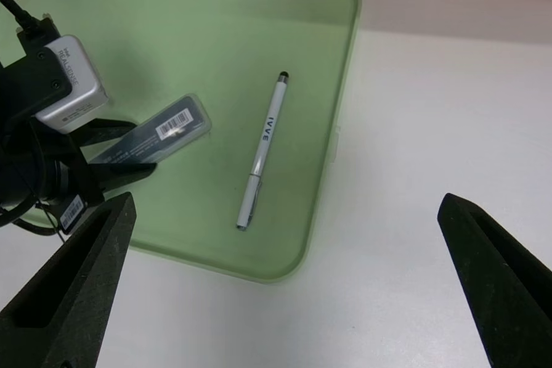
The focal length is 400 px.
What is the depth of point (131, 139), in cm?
36.2
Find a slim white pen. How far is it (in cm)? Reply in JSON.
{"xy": [260, 148], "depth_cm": 34.1}
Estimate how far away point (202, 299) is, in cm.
35.0
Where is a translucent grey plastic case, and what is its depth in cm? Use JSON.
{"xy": [162, 133], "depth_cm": 35.4}
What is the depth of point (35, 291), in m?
0.08
